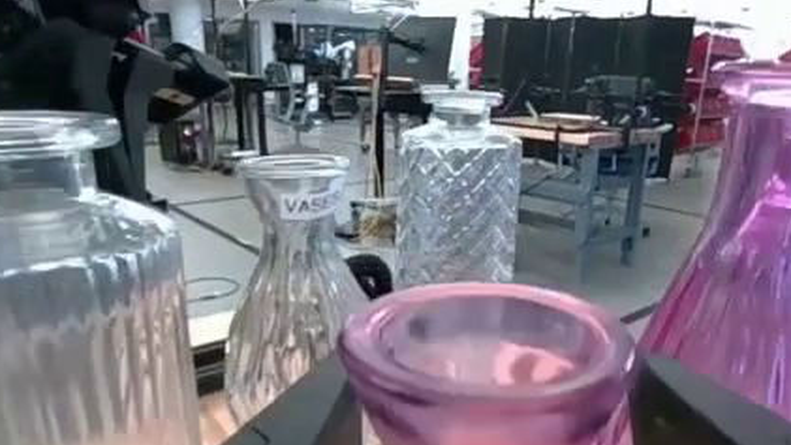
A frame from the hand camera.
**Question:** Is the pink vase at (485, 430) less than 5.1 centimeters away from the gripper tips or not? Answer yes or no.
**Answer:** Yes.

